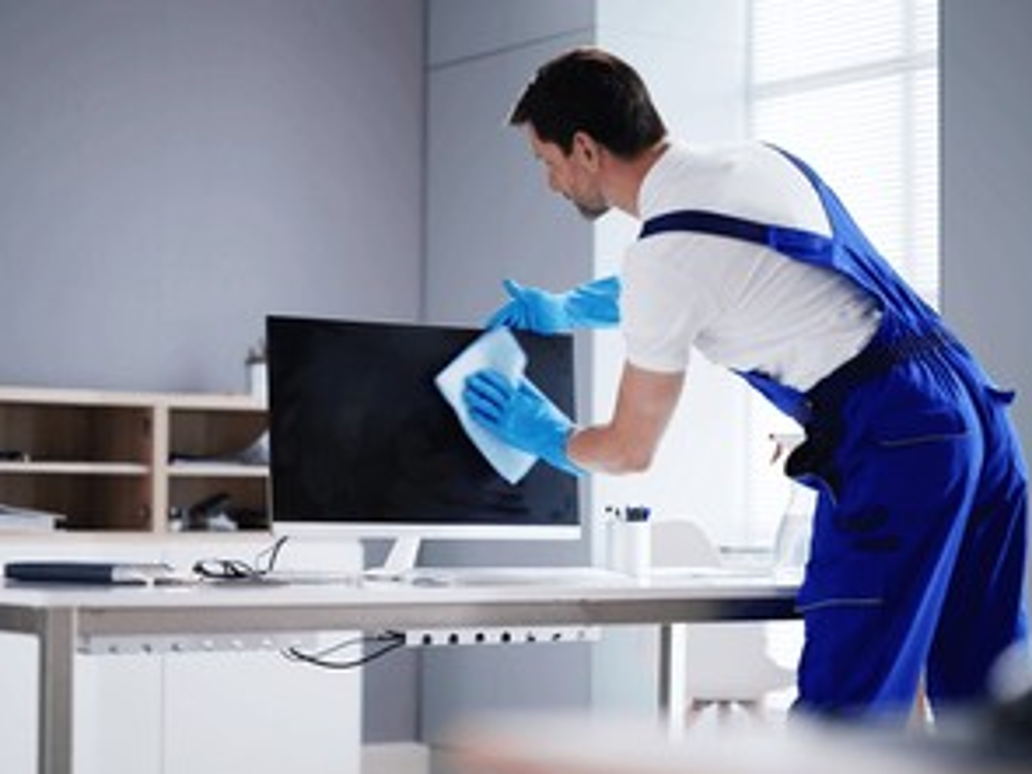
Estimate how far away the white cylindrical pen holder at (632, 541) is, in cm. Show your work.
Edges: (631, 505), (631, 576)
Real size ~ 11.5 cm
Size in the image = 576 - 505 = 71 px
Focal length ~ 2270 px
Distance = focal length * real size / size in the image = 2270 * 11.5 / 71 = 367.7 cm
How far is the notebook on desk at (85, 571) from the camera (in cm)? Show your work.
Edges: (2, 573), (191, 576)
Real size ~ 25.2 cm
Size in the image = sqrt((191 - 2)**2 + (576 - 573)**2) = 189 px
Distance = focal length * real size / size in the image = 2270 * 25.2 / 189 = 302.7 cm
